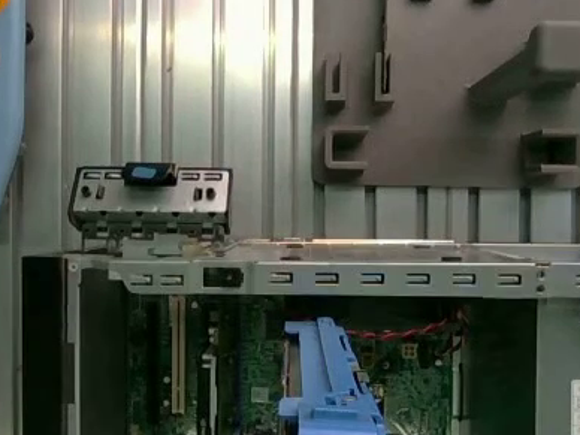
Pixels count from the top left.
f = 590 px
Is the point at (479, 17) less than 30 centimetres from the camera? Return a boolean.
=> false
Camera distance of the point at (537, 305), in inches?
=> approximately 11.8 inches
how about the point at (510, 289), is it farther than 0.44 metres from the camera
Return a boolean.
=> false
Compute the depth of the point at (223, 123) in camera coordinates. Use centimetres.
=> approximately 46.0 centimetres
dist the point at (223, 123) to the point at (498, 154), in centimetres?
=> approximately 21.1 centimetres
